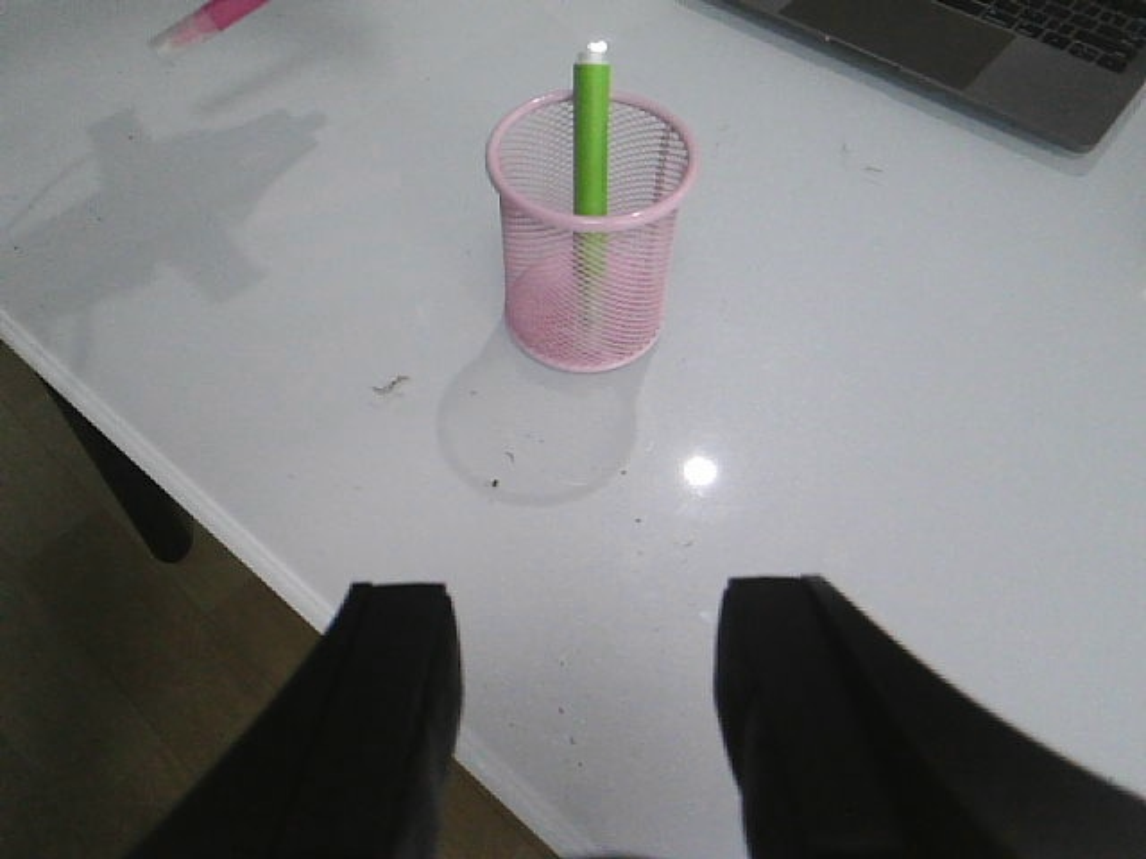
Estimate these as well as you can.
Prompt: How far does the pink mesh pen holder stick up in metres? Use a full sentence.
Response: The pink mesh pen holder stands 0.101 m high.

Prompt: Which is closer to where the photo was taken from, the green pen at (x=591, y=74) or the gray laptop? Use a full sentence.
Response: From the camera's viewpoint, the closer of the green pen at (x=591, y=74) and the gray laptop is the green pen.

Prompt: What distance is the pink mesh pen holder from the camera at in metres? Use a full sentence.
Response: The pink mesh pen holder appears at a camera distance of 0.386 m.

